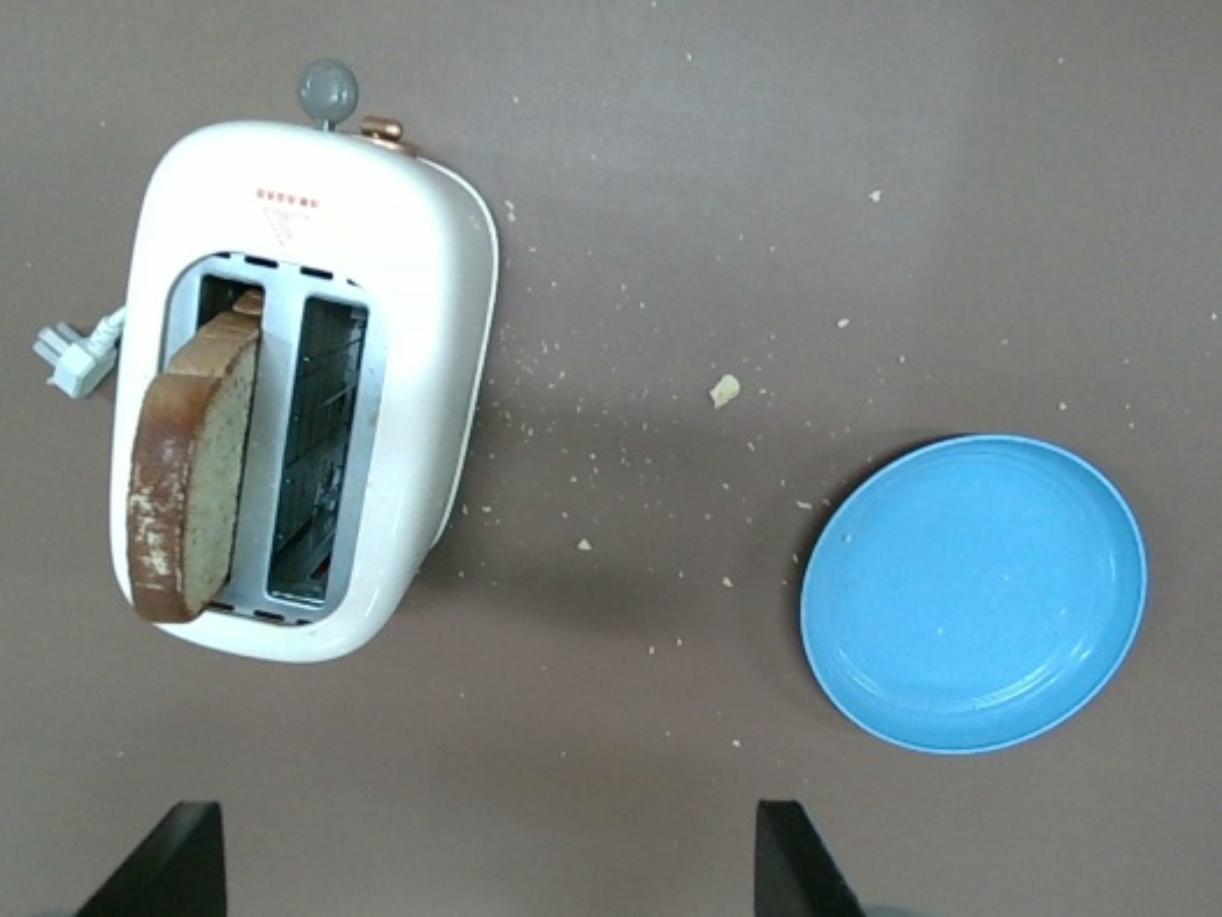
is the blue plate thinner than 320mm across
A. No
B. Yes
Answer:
B. Yes
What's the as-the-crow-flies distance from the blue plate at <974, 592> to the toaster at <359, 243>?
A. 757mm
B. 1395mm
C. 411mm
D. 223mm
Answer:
C. 411mm
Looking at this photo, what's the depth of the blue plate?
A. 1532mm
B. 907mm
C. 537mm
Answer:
C. 537mm
